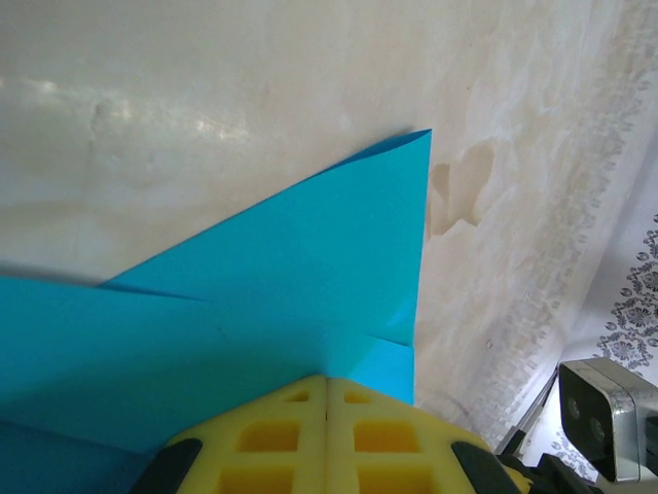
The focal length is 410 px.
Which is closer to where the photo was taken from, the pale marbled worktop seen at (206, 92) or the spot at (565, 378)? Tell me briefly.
The pale marbled worktop seen at (206, 92) is nearer the lens.
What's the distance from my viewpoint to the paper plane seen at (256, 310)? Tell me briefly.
Estimated at 6.8 centimetres.
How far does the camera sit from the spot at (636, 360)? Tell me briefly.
Around 61.9 centimetres.
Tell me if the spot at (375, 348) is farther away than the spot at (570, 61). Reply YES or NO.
NO
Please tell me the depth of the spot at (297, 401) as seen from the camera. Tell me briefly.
Roughly 7.8 centimetres.
